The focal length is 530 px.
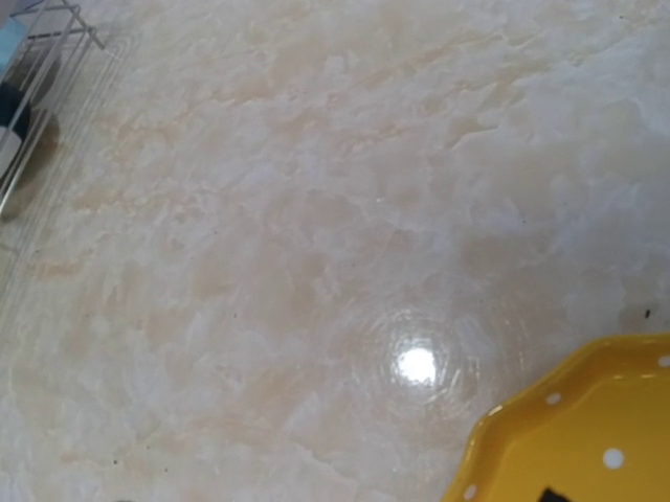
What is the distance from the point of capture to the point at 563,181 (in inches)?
9.32

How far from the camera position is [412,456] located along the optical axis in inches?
8.73

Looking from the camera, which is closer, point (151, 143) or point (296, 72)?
point (296, 72)

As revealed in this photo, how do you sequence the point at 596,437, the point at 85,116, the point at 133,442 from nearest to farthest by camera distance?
the point at 596,437 → the point at 133,442 → the point at 85,116

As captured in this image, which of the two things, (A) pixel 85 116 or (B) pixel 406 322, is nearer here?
(B) pixel 406 322

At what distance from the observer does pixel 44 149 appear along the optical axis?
0.415m

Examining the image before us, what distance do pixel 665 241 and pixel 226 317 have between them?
0.218 meters

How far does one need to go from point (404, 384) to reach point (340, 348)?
0.036 meters

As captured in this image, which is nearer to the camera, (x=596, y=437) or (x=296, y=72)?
(x=596, y=437)

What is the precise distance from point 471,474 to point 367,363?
0.240 ft

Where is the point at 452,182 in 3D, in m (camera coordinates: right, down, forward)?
(0.061, -0.034, 0.259)

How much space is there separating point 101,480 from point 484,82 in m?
0.309

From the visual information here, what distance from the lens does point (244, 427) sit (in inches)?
10.14

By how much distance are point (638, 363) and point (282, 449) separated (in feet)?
0.531

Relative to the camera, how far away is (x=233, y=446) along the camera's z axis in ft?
0.841

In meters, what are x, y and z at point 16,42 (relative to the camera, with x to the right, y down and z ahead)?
(-0.279, -0.186, 0.416)

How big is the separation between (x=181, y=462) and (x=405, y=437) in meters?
0.121

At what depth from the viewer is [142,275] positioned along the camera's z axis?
0.319 meters

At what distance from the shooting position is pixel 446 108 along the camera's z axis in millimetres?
275

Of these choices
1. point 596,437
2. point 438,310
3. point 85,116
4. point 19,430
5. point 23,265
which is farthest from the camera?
point 85,116

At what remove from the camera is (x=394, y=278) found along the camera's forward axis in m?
0.254

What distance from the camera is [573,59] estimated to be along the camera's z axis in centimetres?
25.5

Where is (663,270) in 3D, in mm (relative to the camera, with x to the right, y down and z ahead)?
(142, 8, 206)
